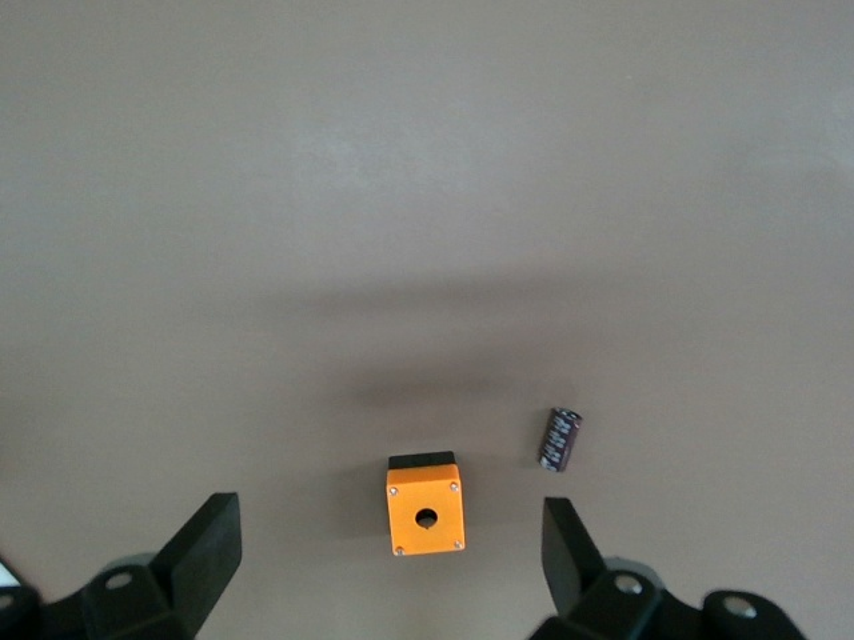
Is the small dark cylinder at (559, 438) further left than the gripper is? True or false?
False

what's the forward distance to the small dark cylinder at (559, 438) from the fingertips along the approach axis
To be level with the small dark cylinder at (559, 438), the gripper must still advance 360 mm.

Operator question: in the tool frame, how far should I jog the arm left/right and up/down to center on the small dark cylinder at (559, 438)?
Aligning the claw with the small dark cylinder at (559, 438) in the tool frame takes 148 mm right and 103 mm down.

